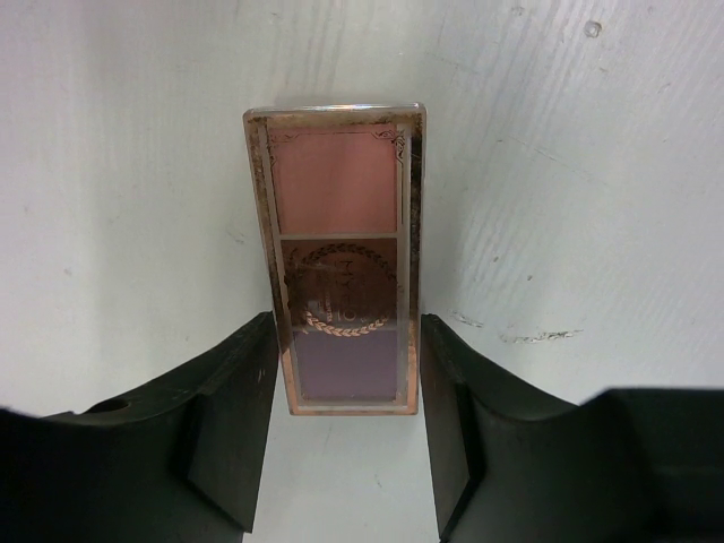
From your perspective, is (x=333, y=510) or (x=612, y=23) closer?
(x=612, y=23)

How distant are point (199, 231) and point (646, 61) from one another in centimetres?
14.0

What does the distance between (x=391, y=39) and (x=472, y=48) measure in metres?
0.02

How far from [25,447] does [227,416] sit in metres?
0.05

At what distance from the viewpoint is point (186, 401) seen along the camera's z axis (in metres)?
0.08

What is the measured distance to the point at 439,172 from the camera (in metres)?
0.13

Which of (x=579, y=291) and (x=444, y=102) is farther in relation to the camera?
(x=579, y=291)

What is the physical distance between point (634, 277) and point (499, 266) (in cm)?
4.5

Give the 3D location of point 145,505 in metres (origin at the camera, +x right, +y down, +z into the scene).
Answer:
(-0.032, 0.033, 0.063)

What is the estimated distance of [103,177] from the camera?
0.14m

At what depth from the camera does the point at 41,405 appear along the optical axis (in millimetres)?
186

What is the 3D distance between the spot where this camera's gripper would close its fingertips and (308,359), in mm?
18

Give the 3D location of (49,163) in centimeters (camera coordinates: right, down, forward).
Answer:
(-10.1, -3.6, 13.9)

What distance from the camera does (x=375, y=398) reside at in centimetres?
15.9

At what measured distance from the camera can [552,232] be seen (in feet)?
0.46

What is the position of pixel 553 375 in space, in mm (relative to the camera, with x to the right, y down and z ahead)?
(71, 36, 165)

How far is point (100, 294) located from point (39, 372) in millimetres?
52

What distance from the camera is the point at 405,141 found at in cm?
11.7

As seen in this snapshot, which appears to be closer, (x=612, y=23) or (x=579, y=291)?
(x=612, y=23)

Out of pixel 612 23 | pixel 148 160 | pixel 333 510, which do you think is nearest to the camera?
pixel 612 23

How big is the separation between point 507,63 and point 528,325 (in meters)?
0.09

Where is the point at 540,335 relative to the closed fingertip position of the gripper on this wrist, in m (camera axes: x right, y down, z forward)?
(0.068, 0.004, 0.008)

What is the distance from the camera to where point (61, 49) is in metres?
0.12

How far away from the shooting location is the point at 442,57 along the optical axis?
12.0 cm

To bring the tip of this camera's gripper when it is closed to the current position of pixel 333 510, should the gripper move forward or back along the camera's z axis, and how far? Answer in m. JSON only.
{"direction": "forward", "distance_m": 0.057}

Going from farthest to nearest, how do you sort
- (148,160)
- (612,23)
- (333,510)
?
(333,510) > (148,160) > (612,23)

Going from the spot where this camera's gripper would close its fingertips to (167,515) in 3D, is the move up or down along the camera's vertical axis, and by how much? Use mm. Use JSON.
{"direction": "down", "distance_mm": 22}
